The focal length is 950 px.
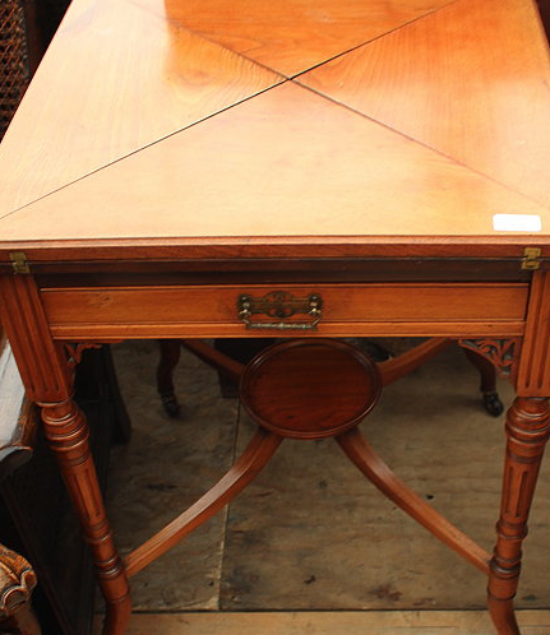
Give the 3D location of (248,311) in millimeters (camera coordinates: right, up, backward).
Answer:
(-33, 7, -1175)

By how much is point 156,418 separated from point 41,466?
0.52 meters

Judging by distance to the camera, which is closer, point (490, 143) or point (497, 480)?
point (490, 143)

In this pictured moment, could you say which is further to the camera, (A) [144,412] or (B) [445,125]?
(A) [144,412]

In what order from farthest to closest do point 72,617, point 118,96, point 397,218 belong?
point 72,617 > point 118,96 > point 397,218

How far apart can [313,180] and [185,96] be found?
0.95 ft

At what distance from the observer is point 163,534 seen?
1.57 m

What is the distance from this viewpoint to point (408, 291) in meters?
1.16

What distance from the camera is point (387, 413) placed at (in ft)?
6.83

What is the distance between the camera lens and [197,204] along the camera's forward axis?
3.73 feet

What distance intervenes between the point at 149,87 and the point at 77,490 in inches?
23.4

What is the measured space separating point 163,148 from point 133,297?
21cm

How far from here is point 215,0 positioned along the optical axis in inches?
61.7

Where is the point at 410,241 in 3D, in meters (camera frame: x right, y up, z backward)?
(0.15, 0.09, -1.07)

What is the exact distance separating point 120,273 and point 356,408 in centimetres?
53

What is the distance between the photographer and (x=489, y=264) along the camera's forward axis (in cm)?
111

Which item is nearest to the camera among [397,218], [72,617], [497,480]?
[397,218]

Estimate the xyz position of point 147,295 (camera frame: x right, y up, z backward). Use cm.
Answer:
(-16, 3, -118)

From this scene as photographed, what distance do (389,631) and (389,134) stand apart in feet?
3.01

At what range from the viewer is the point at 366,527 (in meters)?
1.85

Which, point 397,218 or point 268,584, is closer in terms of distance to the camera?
point 397,218

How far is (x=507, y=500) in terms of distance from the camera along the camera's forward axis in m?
1.37

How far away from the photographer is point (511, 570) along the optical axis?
1.47 meters
